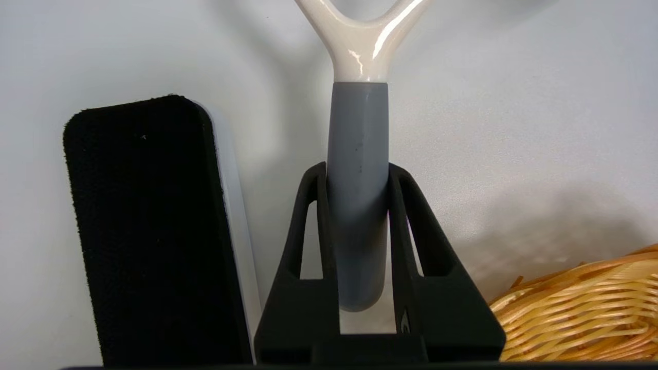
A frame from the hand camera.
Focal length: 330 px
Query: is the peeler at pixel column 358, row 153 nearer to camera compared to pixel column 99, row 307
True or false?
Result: true
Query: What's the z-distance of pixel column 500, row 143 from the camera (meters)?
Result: ~0.162 m
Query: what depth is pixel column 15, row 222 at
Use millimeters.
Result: ~156 mm
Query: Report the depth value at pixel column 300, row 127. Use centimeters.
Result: ~16.0 cm
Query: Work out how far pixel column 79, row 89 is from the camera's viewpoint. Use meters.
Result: ~0.156 m
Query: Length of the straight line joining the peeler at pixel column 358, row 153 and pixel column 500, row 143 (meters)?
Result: ~0.094 m
